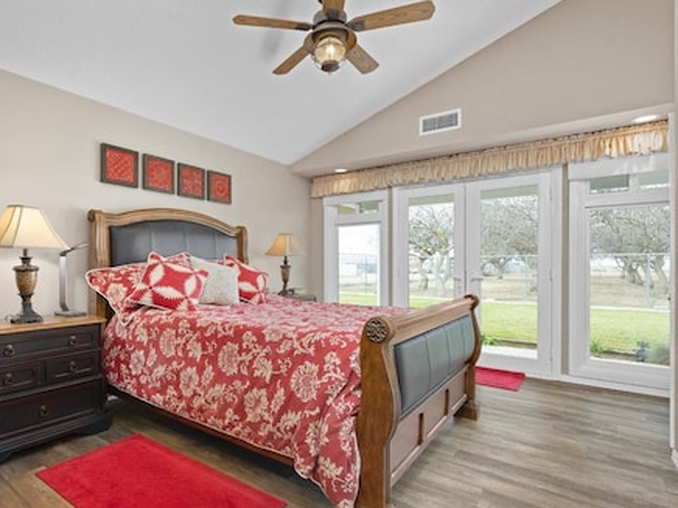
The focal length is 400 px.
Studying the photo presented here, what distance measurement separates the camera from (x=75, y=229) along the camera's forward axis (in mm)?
2883

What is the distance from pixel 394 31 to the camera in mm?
3573

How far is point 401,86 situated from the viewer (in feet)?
14.4

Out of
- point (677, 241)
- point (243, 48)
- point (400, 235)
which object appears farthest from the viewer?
point (400, 235)

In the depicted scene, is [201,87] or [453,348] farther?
[201,87]

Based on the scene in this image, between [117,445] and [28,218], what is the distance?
4.91 ft

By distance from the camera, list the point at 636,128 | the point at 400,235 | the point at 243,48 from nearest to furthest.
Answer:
the point at 243,48
the point at 636,128
the point at 400,235

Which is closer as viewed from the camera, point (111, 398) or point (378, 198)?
point (111, 398)

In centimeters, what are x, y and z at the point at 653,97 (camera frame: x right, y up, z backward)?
(239, 121, -354)

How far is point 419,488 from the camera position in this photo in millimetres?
2053

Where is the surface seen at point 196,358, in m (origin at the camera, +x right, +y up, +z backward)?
(-0.86, -0.62, -2.24)

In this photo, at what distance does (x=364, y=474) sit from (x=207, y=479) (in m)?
0.88

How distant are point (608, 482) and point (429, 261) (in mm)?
2902

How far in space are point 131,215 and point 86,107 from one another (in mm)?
910

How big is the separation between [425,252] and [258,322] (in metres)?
3.10

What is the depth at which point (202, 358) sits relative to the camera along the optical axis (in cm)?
222

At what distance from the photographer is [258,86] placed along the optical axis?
3.66 meters

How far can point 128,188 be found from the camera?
3284 millimetres

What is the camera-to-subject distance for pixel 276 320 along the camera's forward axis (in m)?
2.36

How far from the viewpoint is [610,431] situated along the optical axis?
2.97 meters

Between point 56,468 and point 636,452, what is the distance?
3.35 metres

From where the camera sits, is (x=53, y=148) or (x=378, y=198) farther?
(x=378, y=198)

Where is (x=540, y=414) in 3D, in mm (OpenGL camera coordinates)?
(1486, -1223, -3252)
